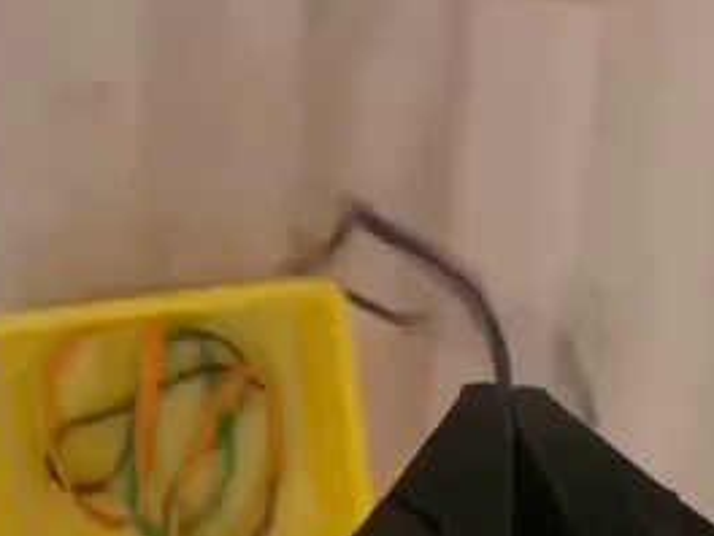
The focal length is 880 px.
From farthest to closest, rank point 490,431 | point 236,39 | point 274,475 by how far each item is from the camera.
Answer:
point 274,475 > point 236,39 > point 490,431

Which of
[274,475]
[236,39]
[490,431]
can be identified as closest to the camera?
[490,431]

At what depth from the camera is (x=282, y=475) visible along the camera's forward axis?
290 millimetres

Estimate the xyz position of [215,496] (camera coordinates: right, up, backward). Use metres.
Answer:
(-0.045, -0.074, -0.289)

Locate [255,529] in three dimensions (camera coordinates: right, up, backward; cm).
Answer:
(-3.3, -8.6, -29.2)

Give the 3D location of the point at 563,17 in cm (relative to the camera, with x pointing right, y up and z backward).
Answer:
(6.4, 7.7, -26.5)

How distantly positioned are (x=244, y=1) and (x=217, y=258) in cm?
7.7

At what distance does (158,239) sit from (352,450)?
86 mm

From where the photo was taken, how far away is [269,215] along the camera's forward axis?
0.27 meters

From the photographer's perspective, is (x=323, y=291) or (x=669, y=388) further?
(x=669, y=388)

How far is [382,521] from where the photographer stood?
71mm

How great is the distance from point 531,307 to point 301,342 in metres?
0.08

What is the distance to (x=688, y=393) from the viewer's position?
298 mm

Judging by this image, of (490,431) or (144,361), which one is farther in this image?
(144,361)

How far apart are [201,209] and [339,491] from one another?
0.10 m

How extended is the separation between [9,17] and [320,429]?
15.1cm

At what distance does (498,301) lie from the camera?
0.933 feet

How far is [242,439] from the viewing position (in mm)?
286

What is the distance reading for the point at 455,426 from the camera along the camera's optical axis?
0.09 meters

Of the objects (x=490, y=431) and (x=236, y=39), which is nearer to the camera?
(x=490, y=431)

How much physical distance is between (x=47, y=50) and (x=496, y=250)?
0.14 m

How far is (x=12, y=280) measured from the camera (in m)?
0.27

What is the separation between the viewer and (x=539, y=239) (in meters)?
0.28
